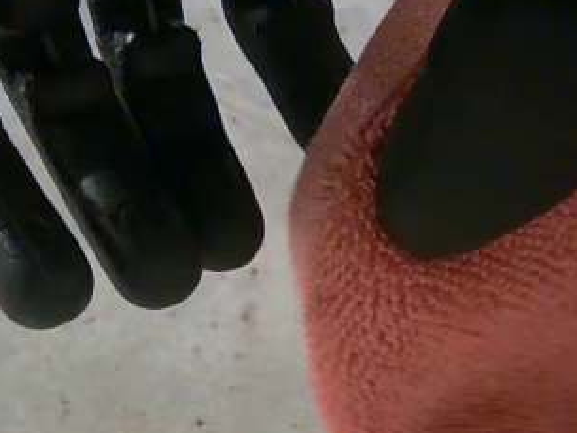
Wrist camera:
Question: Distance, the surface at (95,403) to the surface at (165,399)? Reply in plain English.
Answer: As the crow flies, the surface at (95,403) to the surface at (165,399) is 74 mm.

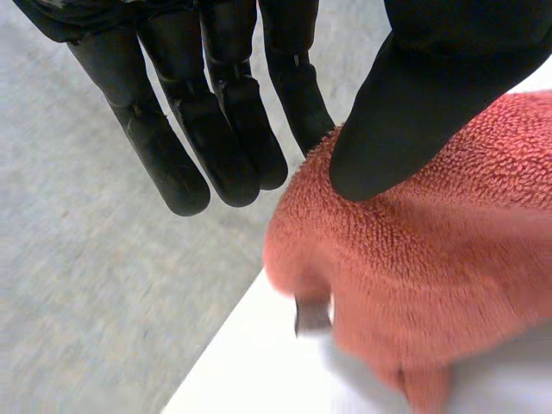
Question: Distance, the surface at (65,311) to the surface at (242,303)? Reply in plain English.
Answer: As the crow flies, the surface at (65,311) to the surface at (242,303) is 278 mm.

